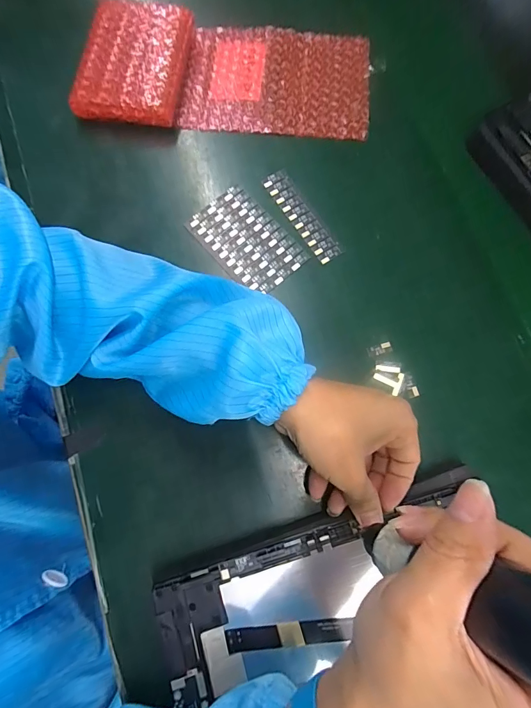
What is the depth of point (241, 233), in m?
0.328
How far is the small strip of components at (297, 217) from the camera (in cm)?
33.6
